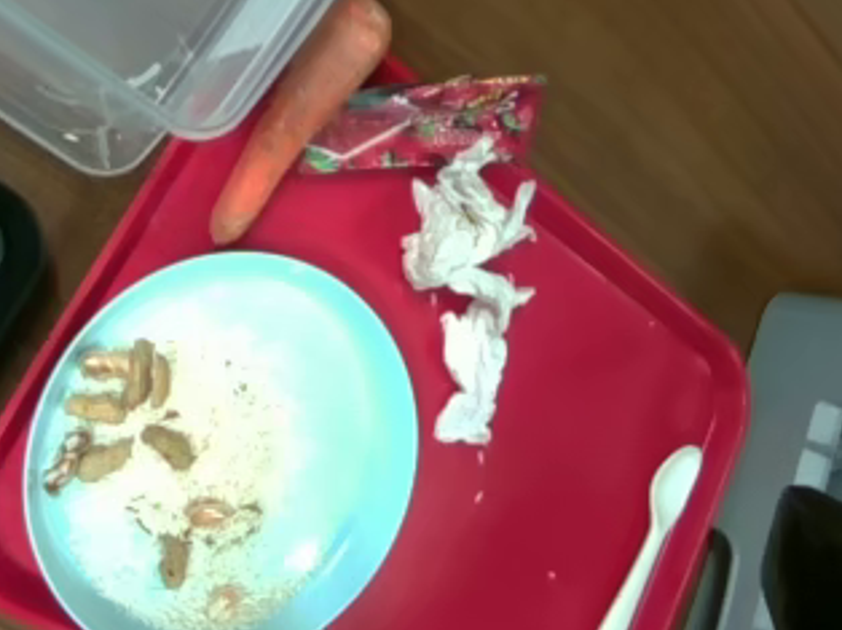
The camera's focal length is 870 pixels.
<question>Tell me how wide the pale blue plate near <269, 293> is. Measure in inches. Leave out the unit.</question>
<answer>7.2</answer>
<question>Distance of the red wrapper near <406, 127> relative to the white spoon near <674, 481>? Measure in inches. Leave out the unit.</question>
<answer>11.3</answer>
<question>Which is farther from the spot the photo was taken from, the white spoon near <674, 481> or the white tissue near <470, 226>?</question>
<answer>white spoon</answer>
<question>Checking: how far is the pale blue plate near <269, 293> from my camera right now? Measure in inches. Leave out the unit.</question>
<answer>16.0</answer>
